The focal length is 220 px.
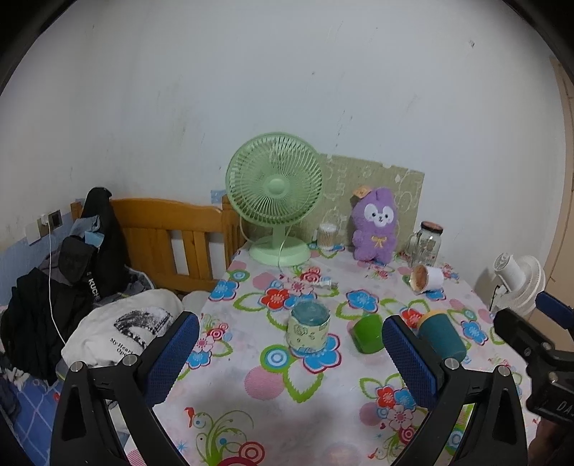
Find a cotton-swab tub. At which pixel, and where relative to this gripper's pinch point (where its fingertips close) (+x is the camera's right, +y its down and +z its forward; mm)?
[327,237], offset (115, -73, 531)

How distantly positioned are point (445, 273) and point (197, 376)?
0.71 metres

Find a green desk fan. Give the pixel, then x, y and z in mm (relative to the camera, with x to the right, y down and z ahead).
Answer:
(275,197), at (-28, -109, 453)

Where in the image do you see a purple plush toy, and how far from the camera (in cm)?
(375, 224), 58.4 cm

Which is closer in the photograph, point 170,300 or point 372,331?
point 372,331

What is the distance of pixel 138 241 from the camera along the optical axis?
73.6cm

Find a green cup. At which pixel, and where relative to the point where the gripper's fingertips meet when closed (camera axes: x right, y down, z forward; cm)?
(368, 333), offset (12.4, 9.7, 18.3)

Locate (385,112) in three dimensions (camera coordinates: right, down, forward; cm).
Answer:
(29.1, -41.6, 52.4)

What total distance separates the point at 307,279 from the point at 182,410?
1.281 ft

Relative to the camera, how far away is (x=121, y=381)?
0.05 metres

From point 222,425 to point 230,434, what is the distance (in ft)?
0.05

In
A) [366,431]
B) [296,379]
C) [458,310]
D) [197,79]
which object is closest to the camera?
[366,431]

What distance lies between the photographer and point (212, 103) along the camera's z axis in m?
0.55

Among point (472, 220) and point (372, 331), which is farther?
point (472, 220)

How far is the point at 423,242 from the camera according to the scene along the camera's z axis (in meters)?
0.55

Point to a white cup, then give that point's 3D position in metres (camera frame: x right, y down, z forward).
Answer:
(428,279), at (0.329, 0.069, 0.446)

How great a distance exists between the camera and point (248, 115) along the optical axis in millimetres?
564

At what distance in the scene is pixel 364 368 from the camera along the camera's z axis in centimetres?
29.4

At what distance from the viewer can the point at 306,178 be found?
451mm

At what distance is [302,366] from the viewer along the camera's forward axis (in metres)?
0.30

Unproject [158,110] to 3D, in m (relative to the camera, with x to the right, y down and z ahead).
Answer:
(-0.453, -0.484, 0.550)

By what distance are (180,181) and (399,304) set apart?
742mm

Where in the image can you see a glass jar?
(427, 242)
